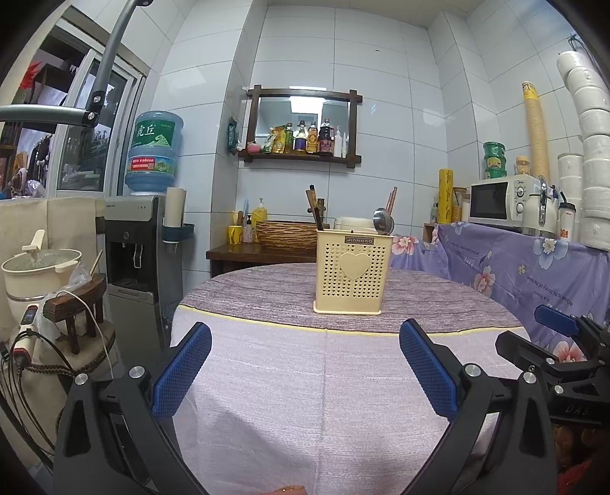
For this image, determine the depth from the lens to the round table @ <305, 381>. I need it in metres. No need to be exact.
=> 0.23
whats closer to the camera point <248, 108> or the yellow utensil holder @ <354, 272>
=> yellow utensil holder @ <354, 272>
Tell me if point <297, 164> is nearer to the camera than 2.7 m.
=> yes
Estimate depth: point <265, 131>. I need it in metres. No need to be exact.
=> 1.37
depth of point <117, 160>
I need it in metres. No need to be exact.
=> 0.83
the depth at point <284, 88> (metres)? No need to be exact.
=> 1.30
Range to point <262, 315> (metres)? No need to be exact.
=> 0.40
